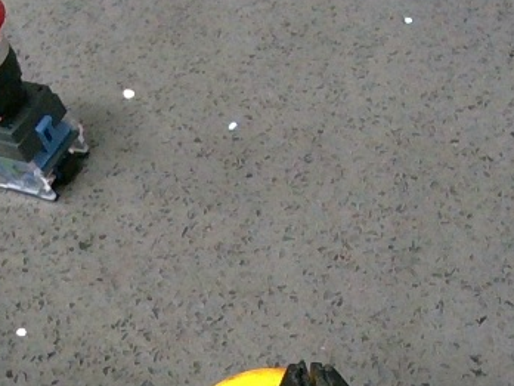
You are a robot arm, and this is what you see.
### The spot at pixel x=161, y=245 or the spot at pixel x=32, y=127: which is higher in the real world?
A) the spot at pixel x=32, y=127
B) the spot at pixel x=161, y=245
A

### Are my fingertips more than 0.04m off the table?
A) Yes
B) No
A

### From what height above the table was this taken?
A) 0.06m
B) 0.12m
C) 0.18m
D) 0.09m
C

